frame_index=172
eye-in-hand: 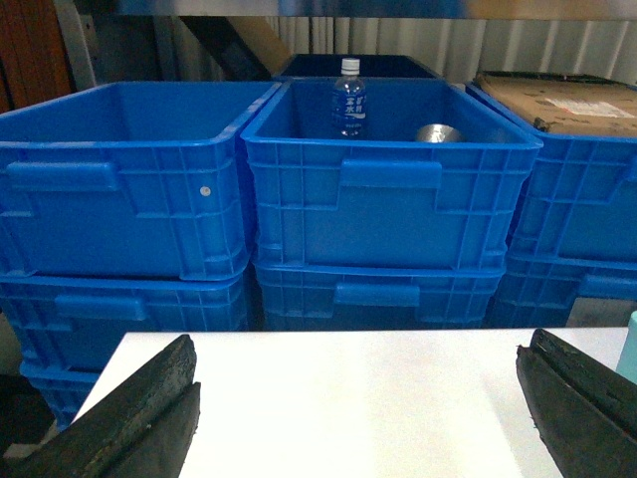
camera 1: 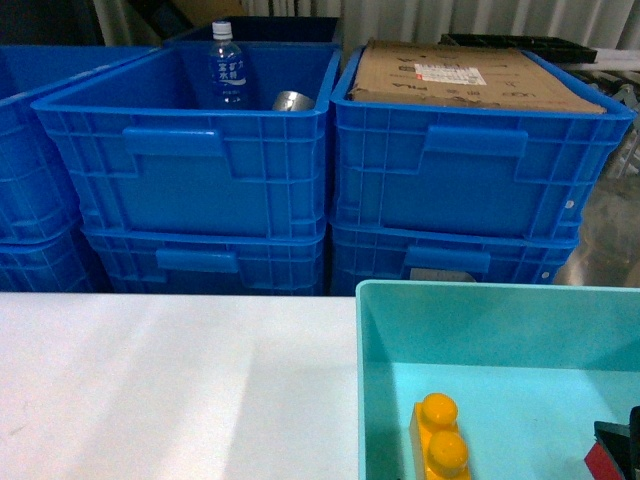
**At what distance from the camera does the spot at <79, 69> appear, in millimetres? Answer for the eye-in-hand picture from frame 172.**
711 mm

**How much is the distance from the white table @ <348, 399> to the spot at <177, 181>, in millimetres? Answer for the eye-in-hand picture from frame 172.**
275 mm

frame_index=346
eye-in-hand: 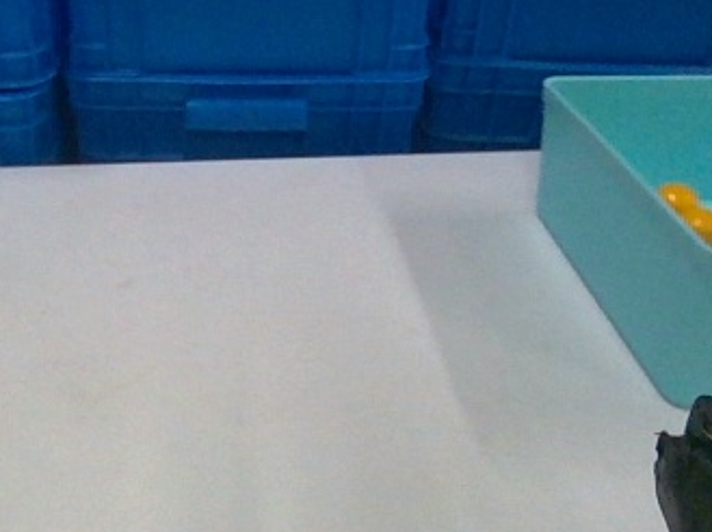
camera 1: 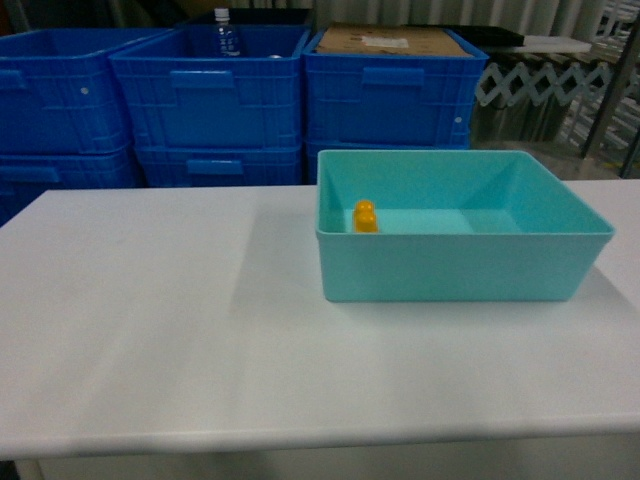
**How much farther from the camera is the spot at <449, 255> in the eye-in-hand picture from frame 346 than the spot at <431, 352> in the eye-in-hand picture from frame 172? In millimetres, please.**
164 mm

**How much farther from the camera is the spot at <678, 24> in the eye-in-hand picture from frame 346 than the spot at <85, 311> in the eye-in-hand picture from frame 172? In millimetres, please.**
327 mm

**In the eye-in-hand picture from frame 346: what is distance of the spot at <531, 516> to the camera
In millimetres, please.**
423 mm

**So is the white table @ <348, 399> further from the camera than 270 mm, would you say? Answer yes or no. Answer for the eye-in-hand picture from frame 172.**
yes

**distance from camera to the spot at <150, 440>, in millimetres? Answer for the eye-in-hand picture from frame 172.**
79 mm

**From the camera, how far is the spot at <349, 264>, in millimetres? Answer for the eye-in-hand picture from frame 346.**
595 mm

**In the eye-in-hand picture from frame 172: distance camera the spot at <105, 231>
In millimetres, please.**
441 mm

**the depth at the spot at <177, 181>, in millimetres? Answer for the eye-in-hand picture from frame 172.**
404 mm

